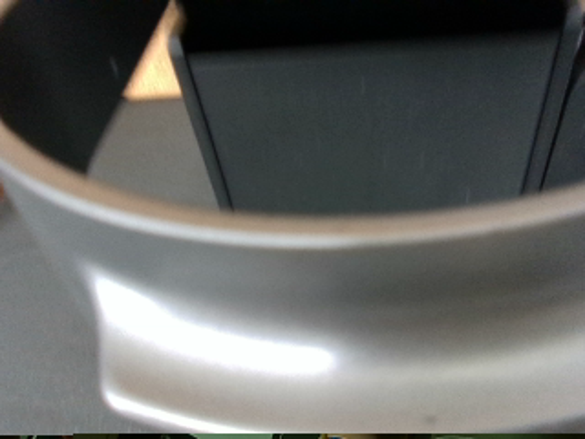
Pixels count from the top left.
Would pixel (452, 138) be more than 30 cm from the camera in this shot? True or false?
False.
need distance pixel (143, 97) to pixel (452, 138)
Approximately 44.1 cm.
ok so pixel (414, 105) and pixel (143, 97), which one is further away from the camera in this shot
Pixel (143, 97).
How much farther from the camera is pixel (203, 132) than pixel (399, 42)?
Approximately 2.8 cm.
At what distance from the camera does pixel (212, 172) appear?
Approximately 20.8 cm.
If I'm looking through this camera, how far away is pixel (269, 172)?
Approximately 20.8 cm.
